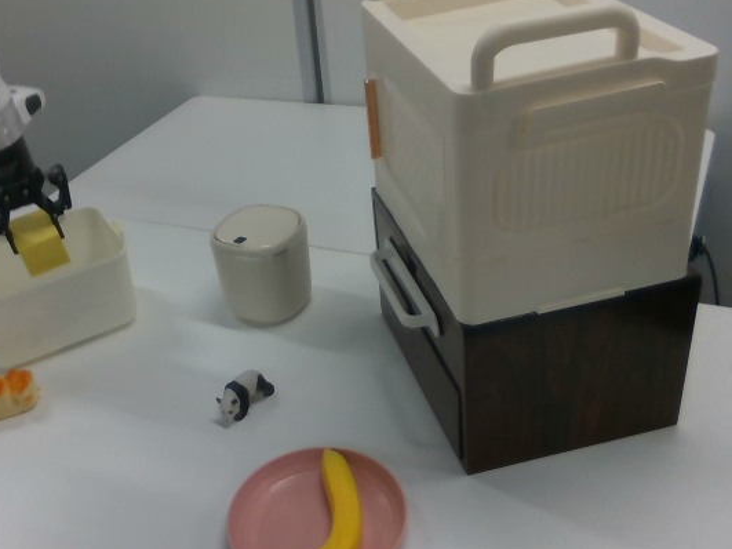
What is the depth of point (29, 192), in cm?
113.1
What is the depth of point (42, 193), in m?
1.169
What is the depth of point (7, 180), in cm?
108.8
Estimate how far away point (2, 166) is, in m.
1.074
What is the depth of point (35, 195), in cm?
113.9
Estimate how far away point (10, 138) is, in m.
1.058
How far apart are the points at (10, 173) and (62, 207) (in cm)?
10.4
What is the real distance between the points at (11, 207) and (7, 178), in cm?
6.6
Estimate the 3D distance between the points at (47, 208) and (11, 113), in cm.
15.7
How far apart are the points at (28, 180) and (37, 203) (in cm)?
3.6
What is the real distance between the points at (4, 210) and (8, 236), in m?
0.047
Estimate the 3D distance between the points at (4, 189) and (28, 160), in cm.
5.6
